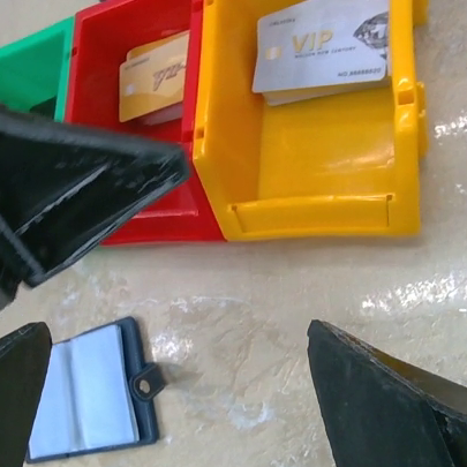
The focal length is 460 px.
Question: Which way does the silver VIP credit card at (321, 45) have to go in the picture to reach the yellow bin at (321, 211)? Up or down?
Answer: Down.

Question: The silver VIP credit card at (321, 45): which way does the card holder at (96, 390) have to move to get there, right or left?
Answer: Right.

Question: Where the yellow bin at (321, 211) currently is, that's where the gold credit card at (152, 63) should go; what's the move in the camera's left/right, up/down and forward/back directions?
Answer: 10.5 centimetres right, 13.3 centimetres down, 9.6 centimetres back.

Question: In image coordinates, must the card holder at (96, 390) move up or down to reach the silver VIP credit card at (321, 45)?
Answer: Up.

